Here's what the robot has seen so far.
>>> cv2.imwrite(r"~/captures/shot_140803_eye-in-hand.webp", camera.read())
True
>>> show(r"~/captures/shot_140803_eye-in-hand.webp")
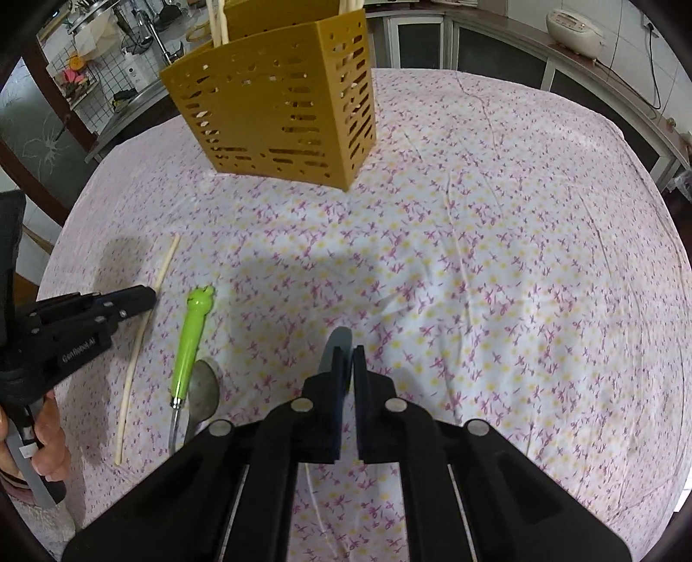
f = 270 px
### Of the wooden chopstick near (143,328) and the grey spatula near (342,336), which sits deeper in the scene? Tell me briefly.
The wooden chopstick.

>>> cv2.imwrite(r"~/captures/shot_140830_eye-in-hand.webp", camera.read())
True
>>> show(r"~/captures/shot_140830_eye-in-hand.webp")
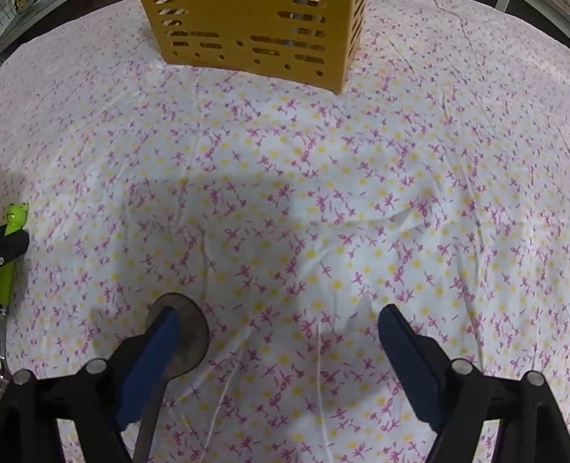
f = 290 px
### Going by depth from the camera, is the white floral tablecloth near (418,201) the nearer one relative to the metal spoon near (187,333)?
nope

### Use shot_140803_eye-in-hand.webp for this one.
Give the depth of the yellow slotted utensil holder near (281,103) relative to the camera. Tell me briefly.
About 14.0 cm from the camera.

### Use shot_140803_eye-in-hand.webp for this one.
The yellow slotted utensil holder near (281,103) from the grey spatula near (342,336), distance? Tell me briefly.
I get 14.8 cm.

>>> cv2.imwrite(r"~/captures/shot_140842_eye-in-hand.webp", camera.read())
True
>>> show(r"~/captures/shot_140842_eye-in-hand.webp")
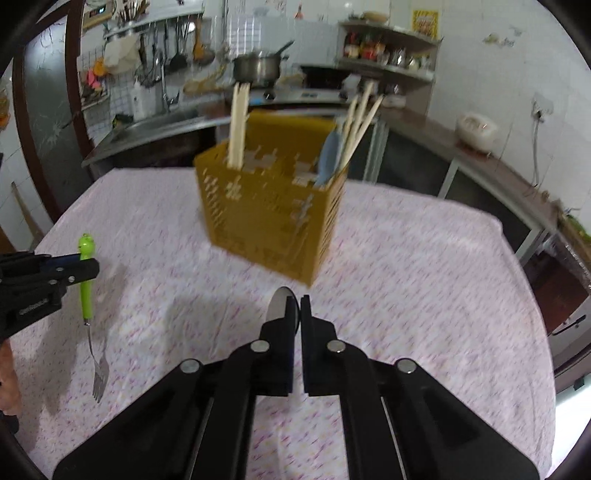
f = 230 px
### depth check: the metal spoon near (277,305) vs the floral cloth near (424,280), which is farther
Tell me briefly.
I think the floral cloth.

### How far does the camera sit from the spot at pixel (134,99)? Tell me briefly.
About 85.6 cm.

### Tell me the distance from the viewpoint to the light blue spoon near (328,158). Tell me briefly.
I'd say 22.1 cm.

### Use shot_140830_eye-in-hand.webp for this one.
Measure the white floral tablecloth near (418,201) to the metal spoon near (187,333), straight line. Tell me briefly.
The distance is about 13.6 cm.

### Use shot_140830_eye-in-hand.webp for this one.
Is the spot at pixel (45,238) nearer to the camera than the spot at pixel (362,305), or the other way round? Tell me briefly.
the spot at pixel (362,305)

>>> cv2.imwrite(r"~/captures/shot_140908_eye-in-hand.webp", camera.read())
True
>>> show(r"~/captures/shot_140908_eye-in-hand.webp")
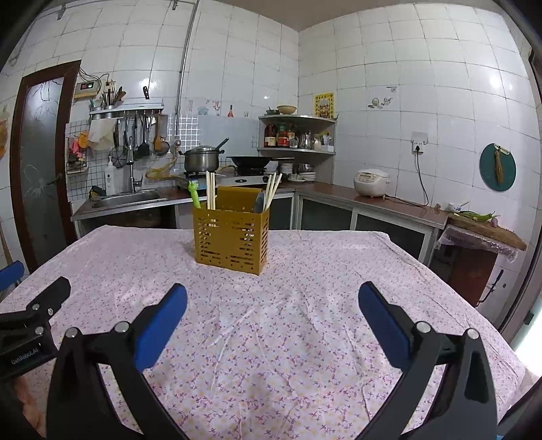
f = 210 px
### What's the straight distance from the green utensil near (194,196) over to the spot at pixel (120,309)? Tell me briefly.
They're about 27.0 cm apart.

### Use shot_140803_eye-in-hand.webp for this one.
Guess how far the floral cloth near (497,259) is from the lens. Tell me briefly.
The camera is 15.7 cm from the floral cloth near (497,259).

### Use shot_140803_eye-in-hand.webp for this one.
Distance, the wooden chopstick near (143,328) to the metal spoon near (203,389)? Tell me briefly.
It's about 9.1 cm.

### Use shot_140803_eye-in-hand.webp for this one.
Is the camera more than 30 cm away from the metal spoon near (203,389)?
nope

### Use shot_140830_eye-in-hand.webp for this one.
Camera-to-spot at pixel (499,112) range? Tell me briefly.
About 17.1 cm from the camera.

